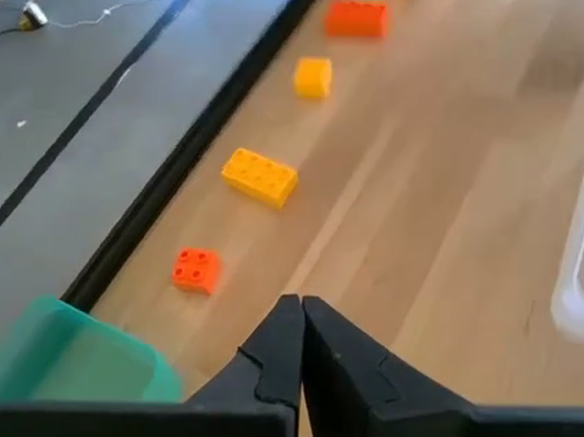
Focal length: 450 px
In this image, how far are the gripper's fingertips from the yellow block at (261, 177)?
Options: 5.7 cm | 9.9 cm | 17.3 cm | 30.3 cm
Answer: 30.3 cm
Give the horizontal offset in the image from the fingertips to the orange block at (196, 265).
Options: left: 6.2 cm | right: 6.2 cm
Answer: left: 6.2 cm
How far ahead, along the approach direction, is the orange block at (196, 265) from the gripper fingers?
Options: 56.6 cm | 25.0 cm | 37.7 cm | 16.7 cm
Answer: 25.0 cm
